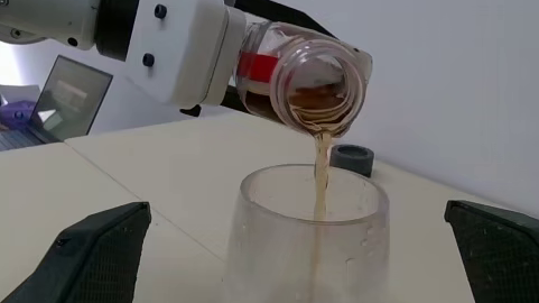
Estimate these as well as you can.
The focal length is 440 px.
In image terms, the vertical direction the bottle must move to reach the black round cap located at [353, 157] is down.
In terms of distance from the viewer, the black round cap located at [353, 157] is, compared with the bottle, farther.
